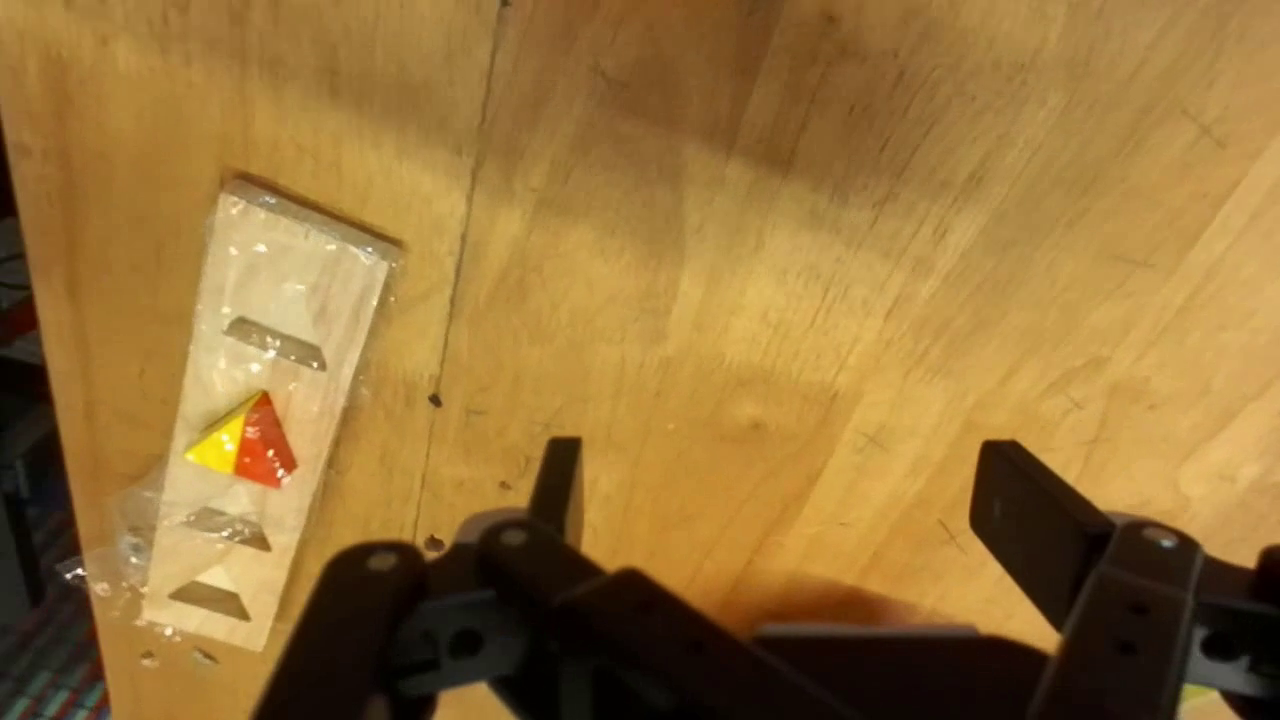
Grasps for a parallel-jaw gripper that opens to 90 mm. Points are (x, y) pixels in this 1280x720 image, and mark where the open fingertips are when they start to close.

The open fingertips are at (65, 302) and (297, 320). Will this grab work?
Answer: No

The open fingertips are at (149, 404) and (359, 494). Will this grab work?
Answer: Yes

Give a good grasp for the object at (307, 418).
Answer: [[152, 430], [351, 501]]

